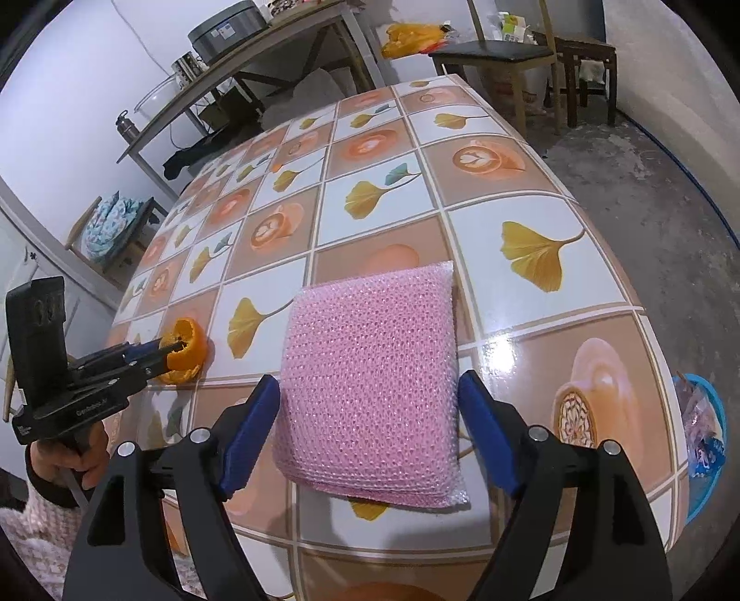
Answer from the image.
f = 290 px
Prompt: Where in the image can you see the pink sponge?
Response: (370, 383)

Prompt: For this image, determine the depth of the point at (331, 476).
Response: roughly 0.099 m

